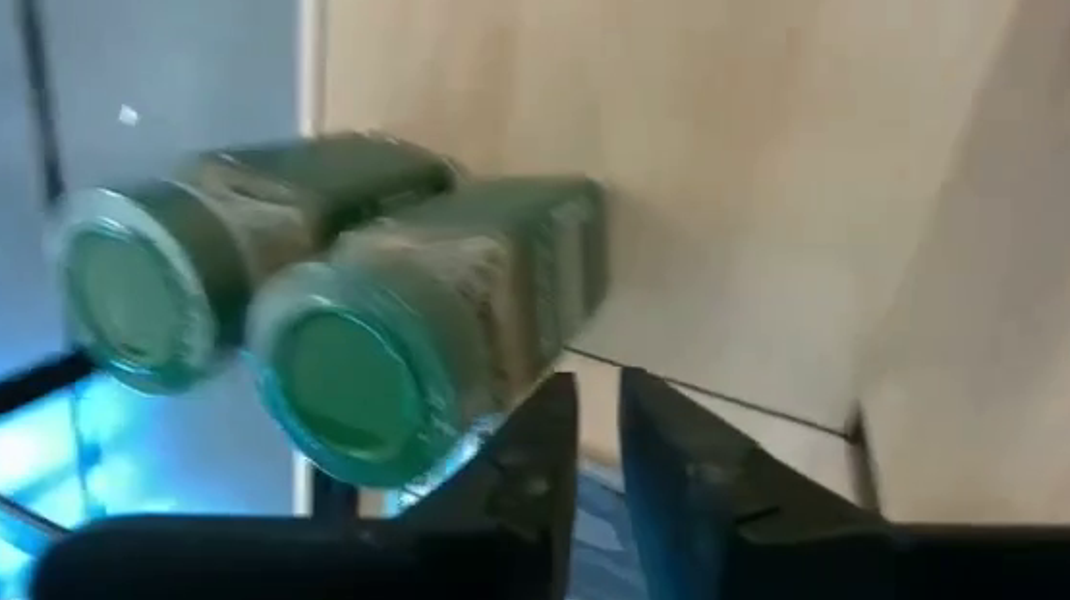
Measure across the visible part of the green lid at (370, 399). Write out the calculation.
Physical span ≈ 4.0 cm
Edge pixels: (360, 261), (377, 484)
Span in pixels = √((377 - 360)² + (484 - 261)²) = 224 px
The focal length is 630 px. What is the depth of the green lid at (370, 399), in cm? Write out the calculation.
Depth = focal length × physical span / span in pixels = 630 × 4.0 / 224 = 11.2 cm
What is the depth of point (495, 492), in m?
0.06
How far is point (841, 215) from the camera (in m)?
0.17
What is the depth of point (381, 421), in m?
0.11
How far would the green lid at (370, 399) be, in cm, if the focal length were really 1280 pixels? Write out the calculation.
Depth = focal length × physical span / span in pixels = 1280 × 4.0 / 224 = 22.9 cm
